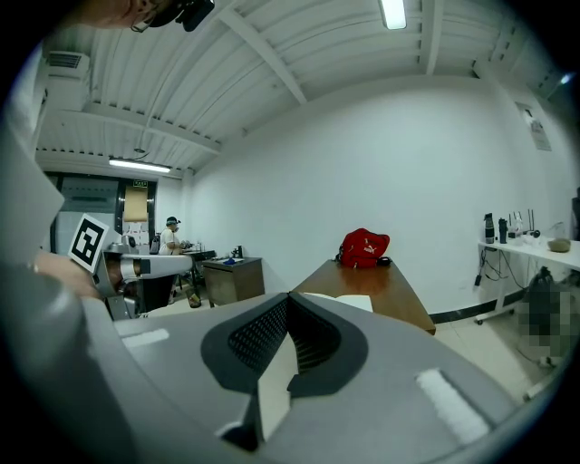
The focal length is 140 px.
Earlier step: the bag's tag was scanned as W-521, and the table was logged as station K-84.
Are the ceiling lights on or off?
They are on
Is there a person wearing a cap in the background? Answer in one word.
Yes
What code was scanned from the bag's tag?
W-521
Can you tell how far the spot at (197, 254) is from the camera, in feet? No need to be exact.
About 7 ft from the camera.
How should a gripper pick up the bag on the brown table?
Grip its top and lift gently
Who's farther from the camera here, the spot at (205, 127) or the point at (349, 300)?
The spot at (205, 127), I'd say.
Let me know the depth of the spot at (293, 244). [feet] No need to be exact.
Roughly 5 ft from the viewpoint.
